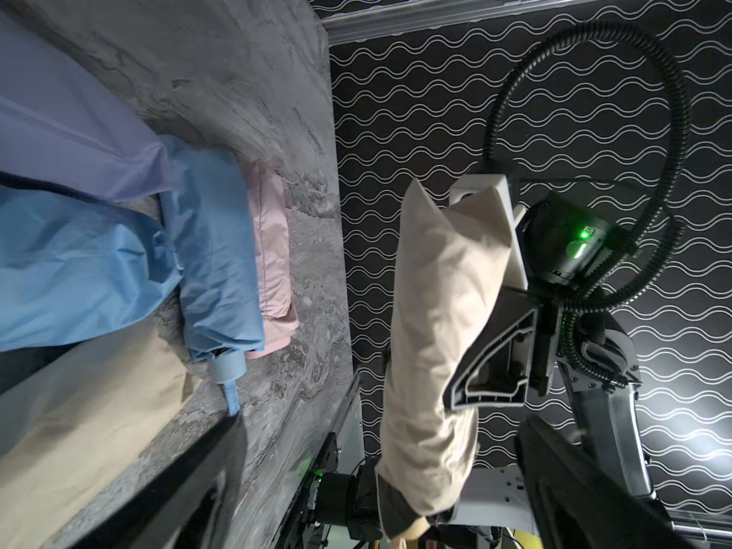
(1) Work out how far pixel (75, 512) is from the camera's viewpoint. Answer in centimeters. Use a full sentence.
Solution: Along the camera's viewing axis, pixel (75, 512) is 16.1 centimeters out.
(2) Give me the direct distance from pixel (91, 176) to pixel (174, 318). Answer in centimeters. Use a full sentence.
Solution: A string stretched from pixel (91, 176) to pixel (174, 318) would measure 13.1 centimeters.
(3) How far into the scene is pixel (595, 96), counting from the camera? Answer in centimeters. Use a full sentence.
Solution: From the viewpoint of this photo, pixel (595, 96) is 55.7 centimeters away.
(4) Looking at this photo, what's the depth of pixel (41, 320)? Answer in centimeters. Use a full sentence.
Solution: The camera depth at pixel (41, 320) is 14.4 centimeters.
(5) camera to pixel (698, 499) distance pls
Answer in centimeters. Use a full sentence.
Solution: The depth of pixel (698, 499) is 62.5 centimeters.
(6) Estimate the distance between the camera and pixel (139, 459). Answer in centimeters. Use a full sentence.
Solution: The distance from the camera to pixel (139, 459) comes out to 24.0 centimeters.
(7) Taking depth into account, what's the distance between pixel (41, 320) and pixel (139, 459)? Answer in centimeters. Use a full sentence.
Solution: The vector from pixel (41, 320) to pixel (139, 459) has a length of 14.6 centimeters.
